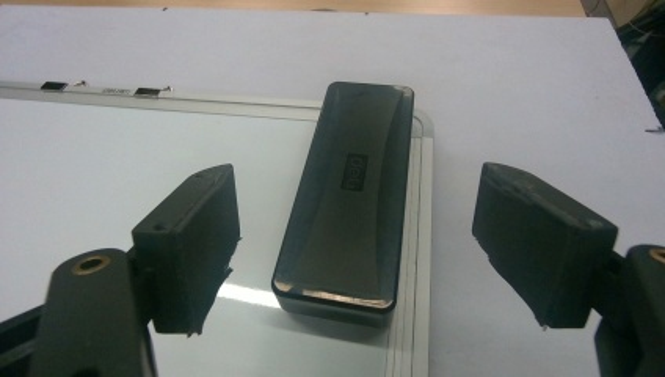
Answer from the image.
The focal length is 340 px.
Operator: what depth is the black eraser at 350,195 at
(1) 334mm (2) 1544mm (3) 155mm (4) 718mm
Robot: 3
Operator: How much distance separates the camera from the point at 446,47?
(1) 272mm (2) 402mm
Robot: 1
Operator: From the camera's point of view, is the point at 414,27 more than 100mm away?
(1) Yes (2) No
Robot: 1
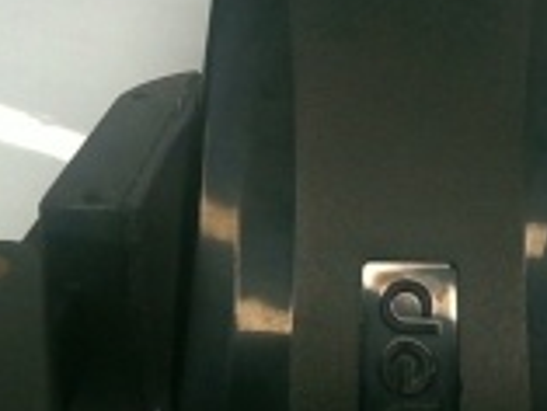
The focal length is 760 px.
Operator: what depth is the black board eraser at 409,102 at
(1) 24mm (2) 81mm (3) 44mm (4) 13mm
Robot: 2
Operator: How much distance separates the camera from the point at 499,266?
(1) 74mm (2) 34mm (3) 16mm (4) 7mm
Robot: 1
Operator: From the camera's point of view, is the point at 120,15 more than 300mm away?
(1) No (2) Yes
Robot: 1
